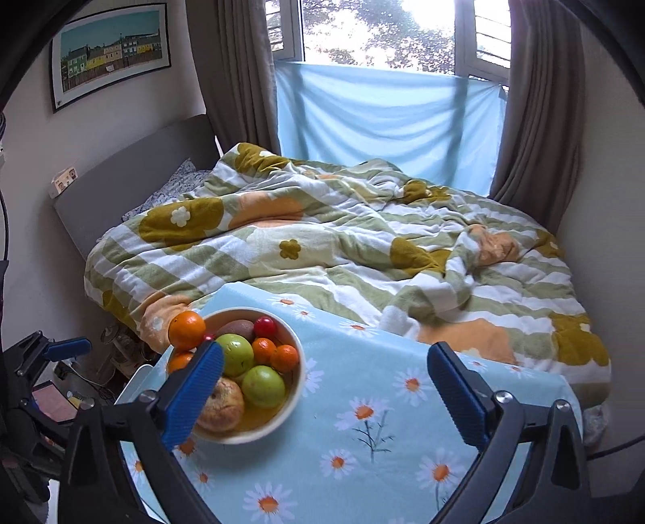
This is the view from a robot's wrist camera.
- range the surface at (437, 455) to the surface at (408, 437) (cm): 4.8
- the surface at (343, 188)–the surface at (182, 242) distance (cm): 63.0
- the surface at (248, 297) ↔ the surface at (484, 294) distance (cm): 65.1
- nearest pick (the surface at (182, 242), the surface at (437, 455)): surface at (437, 455)
